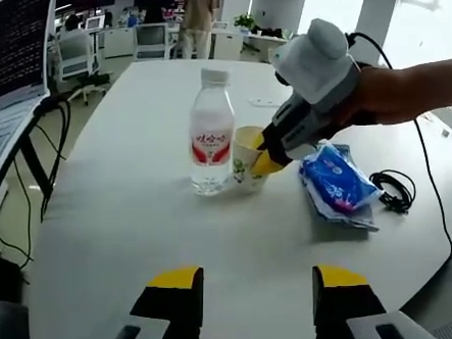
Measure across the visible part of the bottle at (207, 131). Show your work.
True size ≈ 5.0 cm
Endpoints: (190, 131), (233, 131)
Apparent size = 233 − 190 = 43 px
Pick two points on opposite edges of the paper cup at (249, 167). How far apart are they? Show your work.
True size ≈ 9.6 cm
Endpoints: (249, 127), (249, 191)
Apparent size = 191 − 127 = 64 px
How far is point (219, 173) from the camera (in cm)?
28.5
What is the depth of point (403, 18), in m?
1.795
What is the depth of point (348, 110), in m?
0.202
